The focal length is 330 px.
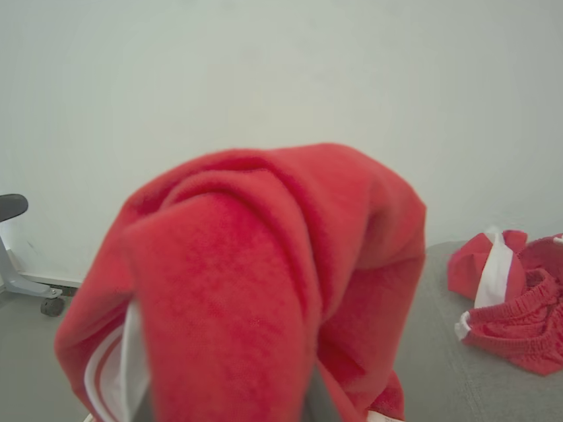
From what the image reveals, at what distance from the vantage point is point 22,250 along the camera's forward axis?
0.92m

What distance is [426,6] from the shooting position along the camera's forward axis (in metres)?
0.56

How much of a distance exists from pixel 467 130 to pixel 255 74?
0.40 metres

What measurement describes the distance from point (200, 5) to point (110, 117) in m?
0.31

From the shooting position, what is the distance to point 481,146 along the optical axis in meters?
0.61

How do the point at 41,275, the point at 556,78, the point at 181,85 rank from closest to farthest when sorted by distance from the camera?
1. the point at 556,78
2. the point at 181,85
3. the point at 41,275

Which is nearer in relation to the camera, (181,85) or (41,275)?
(181,85)

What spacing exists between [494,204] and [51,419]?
98.3 centimetres

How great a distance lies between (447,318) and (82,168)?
0.84 meters

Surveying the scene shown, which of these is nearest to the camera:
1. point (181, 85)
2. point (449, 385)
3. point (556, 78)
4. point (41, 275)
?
point (449, 385)

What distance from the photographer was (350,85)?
61.7 cm

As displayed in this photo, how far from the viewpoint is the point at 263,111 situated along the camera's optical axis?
0.66 meters

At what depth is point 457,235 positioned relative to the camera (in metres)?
0.67

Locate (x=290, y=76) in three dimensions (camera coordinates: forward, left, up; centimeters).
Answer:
(63.0, -1.4, 25.3)

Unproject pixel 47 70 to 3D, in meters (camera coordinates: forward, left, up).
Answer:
(0.707, 0.540, 0.327)

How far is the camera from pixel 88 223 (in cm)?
83.9

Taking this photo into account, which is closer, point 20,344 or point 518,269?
point 518,269

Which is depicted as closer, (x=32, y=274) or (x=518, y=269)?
(x=518, y=269)

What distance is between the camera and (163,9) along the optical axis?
625 millimetres

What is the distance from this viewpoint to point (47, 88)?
721mm

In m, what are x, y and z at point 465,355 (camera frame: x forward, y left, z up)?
(0.324, -0.186, -0.145)

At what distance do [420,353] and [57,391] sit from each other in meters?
0.76

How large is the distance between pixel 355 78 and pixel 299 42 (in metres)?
0.12
